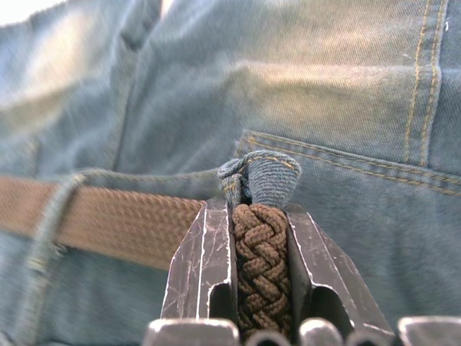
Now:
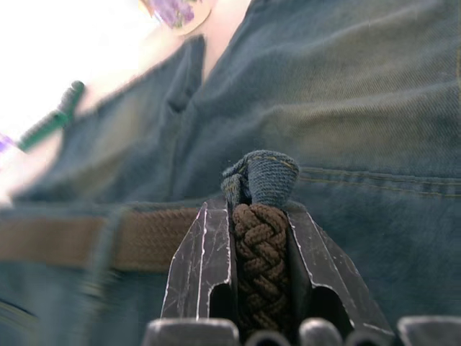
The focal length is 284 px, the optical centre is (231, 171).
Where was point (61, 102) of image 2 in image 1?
out of view
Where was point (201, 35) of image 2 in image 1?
out of view
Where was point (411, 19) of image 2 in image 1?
out of view
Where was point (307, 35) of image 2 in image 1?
out of view
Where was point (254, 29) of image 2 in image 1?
out of view
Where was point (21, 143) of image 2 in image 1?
out of view
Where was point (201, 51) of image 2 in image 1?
out of view
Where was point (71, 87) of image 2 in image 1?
out of view
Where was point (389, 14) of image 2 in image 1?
out of view
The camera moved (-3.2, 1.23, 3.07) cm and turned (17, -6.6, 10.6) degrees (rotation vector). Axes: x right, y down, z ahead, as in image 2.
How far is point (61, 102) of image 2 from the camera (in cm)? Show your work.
In image 1: out of view, so can't triangulate
Estimated depth: about 50.4 cm
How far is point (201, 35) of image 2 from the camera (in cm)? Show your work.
In image 1: out of view, so can't triangulate
Estimated depth: about 35.6 cm
